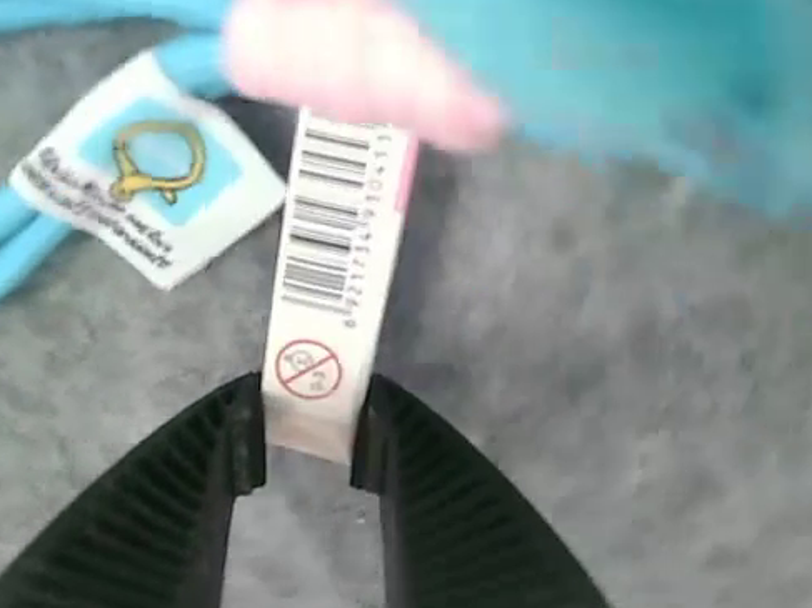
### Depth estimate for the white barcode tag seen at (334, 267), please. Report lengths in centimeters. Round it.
11cm

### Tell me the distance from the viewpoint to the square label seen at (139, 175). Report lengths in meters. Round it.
0.11m

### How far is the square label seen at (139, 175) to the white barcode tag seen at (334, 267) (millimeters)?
30mm

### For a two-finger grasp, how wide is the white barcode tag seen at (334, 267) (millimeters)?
17mm

